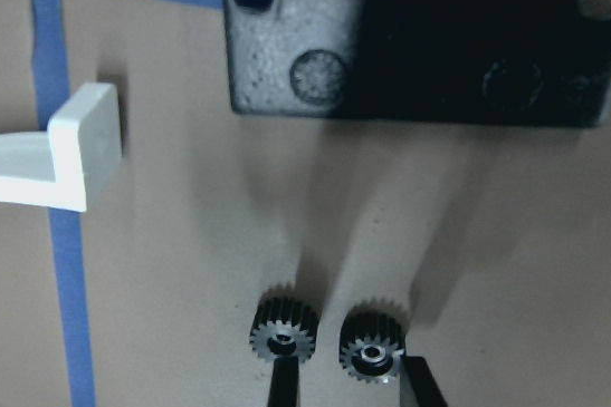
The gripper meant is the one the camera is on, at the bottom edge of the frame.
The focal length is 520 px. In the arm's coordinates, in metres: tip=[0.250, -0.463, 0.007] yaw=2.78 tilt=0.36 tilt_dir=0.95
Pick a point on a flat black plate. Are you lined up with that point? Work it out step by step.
Flat black plate: pixel (430, 39)
Going straight down, the gripper lands at: (349, 366)
Offset right in the picture ≈ 0.018 m
Offset up in the picture ≈ 0.103 m
Picture right, in the arm's axes = (cos(yaw), sin(yaw)) = (cos(2.78), sin(2.78)) = (-0.935, 0.354)
Picture up, in the arm's axes = (-sin(yaw), cos(yaw)) = (-0.354, -0.935)
Move = offset right × picture right + offset up × picture up = 0.018 × (-0.935, 0.354) + 0.103 × (-0.354, -0.935) = (-0.053, -0.090) m
New position = tip + move = (0.250, -0.463) + (-0.053, -0.090) = (0.197, -0.553) m
Length of the move = √((-0.053)² + (-0.090)²) = 0.104 m
Lined up (within 0.02 m)? 0.104 ≥ 0.02, so no
